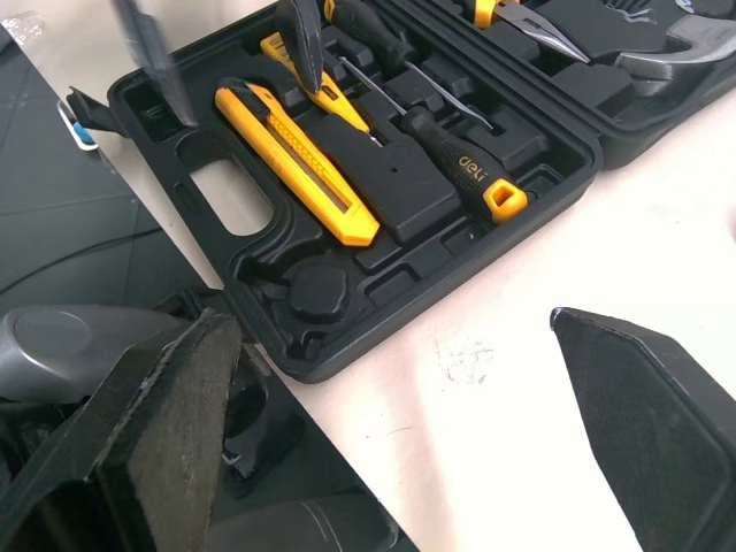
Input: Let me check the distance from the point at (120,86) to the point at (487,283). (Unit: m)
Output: Approximately 0.242 m.
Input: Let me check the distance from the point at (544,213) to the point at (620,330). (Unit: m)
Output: Approximately 0.142 m.
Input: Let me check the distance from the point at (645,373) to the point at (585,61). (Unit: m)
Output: Approximately 0.243 m.
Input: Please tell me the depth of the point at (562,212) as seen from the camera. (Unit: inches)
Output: Approximately 9.2 in.
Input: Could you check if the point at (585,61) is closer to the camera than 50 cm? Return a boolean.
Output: True
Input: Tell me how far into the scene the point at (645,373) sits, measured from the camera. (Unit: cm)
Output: Approximately 6.9 cm.
